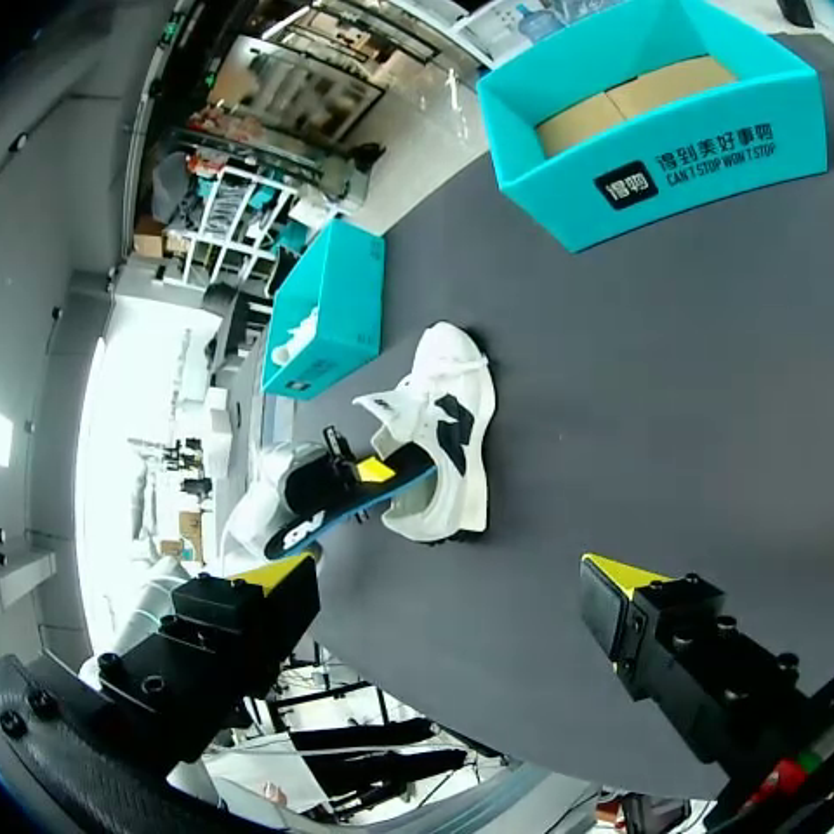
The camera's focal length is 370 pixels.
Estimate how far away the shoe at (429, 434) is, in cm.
46.2
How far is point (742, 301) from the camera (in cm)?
24.6
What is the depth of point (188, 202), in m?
2.397
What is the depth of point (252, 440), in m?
1.439
